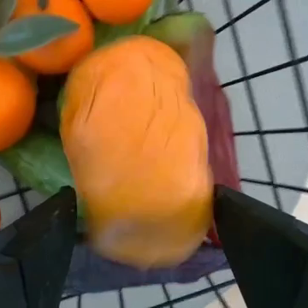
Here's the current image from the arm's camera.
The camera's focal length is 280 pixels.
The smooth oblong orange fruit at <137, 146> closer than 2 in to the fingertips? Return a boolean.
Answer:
true
